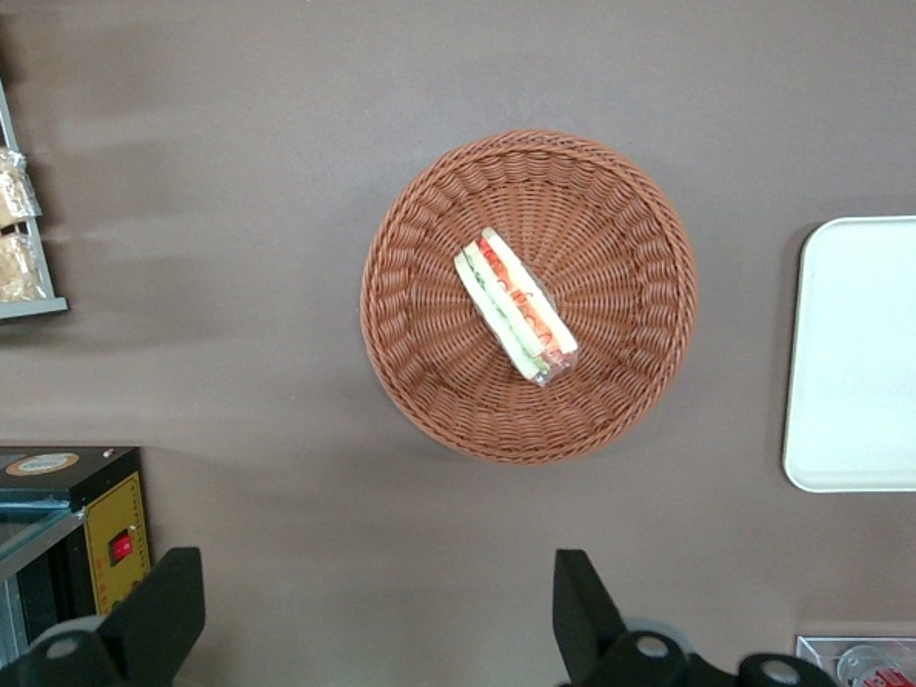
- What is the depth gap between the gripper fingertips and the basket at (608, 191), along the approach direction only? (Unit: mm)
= 387
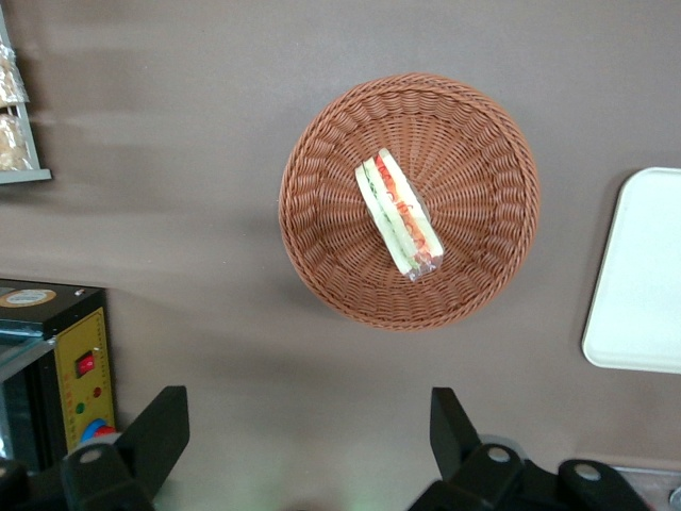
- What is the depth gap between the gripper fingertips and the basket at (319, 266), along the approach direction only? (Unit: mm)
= 353
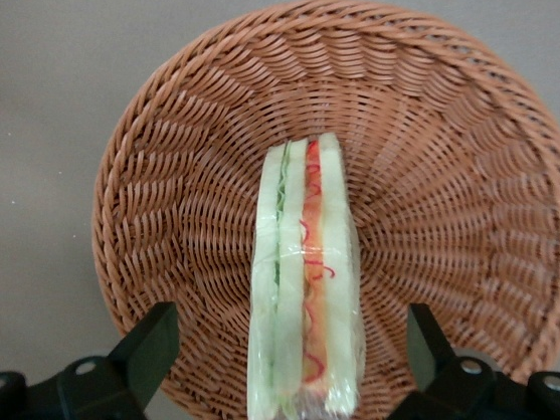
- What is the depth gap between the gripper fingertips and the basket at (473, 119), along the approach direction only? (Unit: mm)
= 79
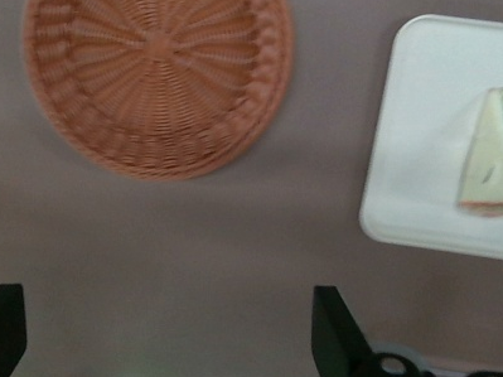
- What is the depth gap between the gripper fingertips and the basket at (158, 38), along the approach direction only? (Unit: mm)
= 419
